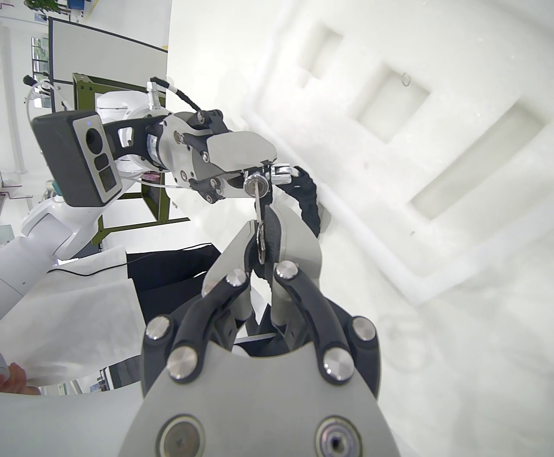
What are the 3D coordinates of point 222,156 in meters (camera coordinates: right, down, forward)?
(-0.037, -0.049, 0.161)

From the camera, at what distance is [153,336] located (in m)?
0.066

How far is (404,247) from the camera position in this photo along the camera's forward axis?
17.9 centimetres

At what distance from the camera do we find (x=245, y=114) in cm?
27.9

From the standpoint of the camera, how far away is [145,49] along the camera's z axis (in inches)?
47.28

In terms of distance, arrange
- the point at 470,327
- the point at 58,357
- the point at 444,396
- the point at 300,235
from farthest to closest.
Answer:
the point at 58,357, the point at 444,396, the point at 470,327, the point at 300,235

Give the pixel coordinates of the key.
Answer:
[258, 208]

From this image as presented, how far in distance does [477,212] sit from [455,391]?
7.84 inches

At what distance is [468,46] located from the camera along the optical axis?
0.408 feet

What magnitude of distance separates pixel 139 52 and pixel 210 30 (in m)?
1.277

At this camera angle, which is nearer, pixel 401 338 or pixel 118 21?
pixel 401 338

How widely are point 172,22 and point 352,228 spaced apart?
23.58 inches

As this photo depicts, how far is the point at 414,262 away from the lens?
173mm

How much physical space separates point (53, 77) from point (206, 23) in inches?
55.79

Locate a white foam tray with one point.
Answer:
[389, 264]

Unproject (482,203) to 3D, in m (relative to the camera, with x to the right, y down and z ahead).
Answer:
(0.153, -0.011, 0.136)

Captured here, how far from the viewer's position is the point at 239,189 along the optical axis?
18.7 cm

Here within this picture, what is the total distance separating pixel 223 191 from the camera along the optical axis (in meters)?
0.196

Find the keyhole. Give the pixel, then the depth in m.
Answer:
[252, 186], 0.160 m

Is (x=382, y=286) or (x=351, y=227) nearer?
(x=351, y=227)
